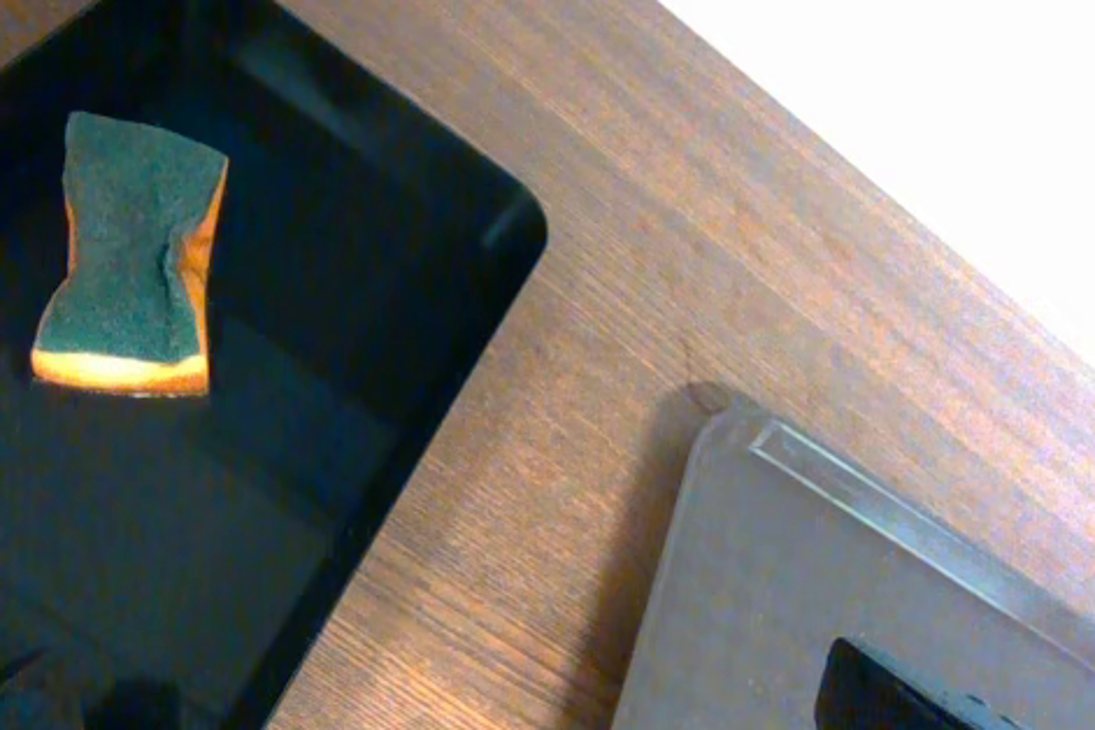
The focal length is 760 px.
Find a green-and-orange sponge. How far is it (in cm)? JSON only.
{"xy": [133, 287], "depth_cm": 25.2}
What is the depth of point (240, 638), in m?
0.25
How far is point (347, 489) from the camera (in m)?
0.28
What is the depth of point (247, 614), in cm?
25.4
